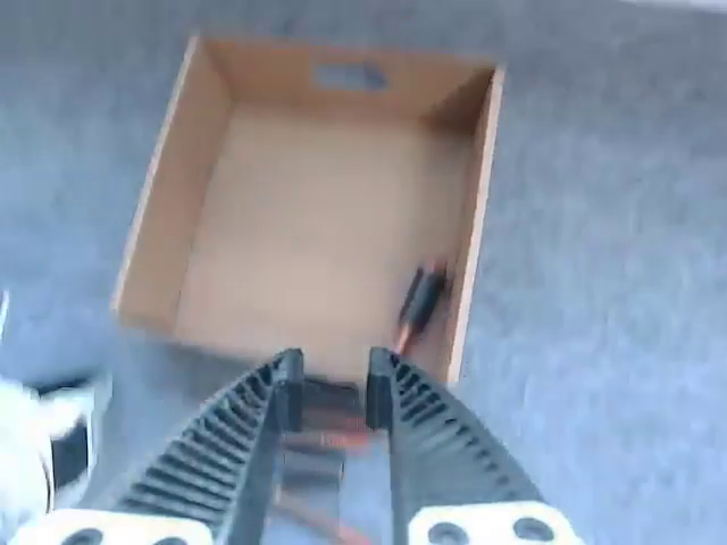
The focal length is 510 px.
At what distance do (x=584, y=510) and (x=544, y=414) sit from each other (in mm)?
55

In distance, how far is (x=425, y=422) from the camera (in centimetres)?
9.8

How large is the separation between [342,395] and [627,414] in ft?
0.558

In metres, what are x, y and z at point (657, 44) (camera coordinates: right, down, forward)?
(0.197, -0.158, 0.355)

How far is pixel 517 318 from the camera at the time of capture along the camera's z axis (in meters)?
0.321

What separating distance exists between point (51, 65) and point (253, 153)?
19.9 centimetres

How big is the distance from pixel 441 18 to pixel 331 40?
0.084 m

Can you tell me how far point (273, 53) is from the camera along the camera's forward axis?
320 mm

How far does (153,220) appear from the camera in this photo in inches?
11.94

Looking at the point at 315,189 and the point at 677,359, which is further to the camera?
the point at 315,189

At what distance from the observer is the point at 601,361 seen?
31.0cm

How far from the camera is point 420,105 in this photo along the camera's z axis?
13.35 inches

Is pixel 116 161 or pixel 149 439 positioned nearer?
pixel 149 439

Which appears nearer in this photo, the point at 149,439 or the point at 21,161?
the point at 149,439

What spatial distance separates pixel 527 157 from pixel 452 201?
0.192 feet

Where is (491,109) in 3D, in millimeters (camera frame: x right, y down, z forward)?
(65, -89, 278)

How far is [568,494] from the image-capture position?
0.296 metres

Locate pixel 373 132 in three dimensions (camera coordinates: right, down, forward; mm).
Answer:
(1, -100, 365)

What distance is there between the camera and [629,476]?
0.294 metres

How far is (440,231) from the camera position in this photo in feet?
1.125
